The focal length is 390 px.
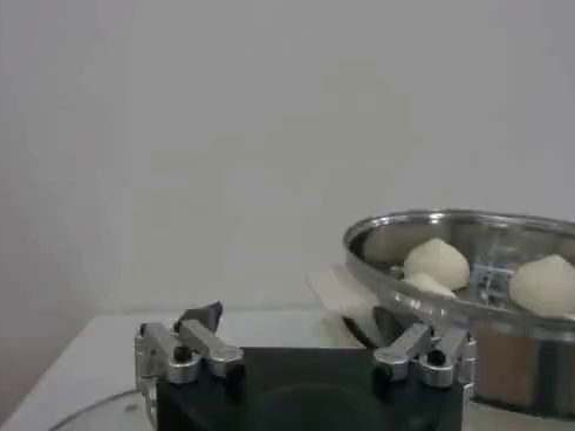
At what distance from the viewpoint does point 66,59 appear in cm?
59.2

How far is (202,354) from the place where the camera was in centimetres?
12.9

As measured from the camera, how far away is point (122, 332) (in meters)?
0.641

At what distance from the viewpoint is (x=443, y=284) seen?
43.2cm

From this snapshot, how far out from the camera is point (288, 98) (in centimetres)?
61.8

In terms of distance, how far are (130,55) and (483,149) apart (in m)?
0.589

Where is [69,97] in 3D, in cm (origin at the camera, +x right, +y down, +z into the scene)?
(-34.9, -18.8, 60.8)

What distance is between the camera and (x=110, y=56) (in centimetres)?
59.4

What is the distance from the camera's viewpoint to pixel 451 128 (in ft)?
2.087

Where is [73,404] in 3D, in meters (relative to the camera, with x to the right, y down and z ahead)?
(-0.272, 0.240, 0.481)

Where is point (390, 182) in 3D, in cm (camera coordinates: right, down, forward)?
(17.4, -5.6, 65.9)

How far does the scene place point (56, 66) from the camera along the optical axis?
59.4 cm

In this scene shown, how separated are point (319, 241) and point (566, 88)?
0.468 metres

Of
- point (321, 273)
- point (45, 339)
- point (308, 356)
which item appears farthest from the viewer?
point (45, 339)

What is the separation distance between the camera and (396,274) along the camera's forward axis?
18.71 inches

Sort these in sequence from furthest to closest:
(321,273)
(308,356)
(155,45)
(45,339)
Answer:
(45,339) → (155,45) → (321,273) → (308,356)

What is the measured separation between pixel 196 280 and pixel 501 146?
57.3 cm

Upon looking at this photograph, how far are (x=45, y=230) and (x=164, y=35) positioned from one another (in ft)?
1.279

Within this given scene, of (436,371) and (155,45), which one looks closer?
(436,371)

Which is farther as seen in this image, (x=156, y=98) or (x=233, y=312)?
(x=233, y=312)

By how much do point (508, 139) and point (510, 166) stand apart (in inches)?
1.80

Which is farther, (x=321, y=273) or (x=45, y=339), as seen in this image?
(x=45, y=339)

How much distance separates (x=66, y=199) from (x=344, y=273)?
526 mm
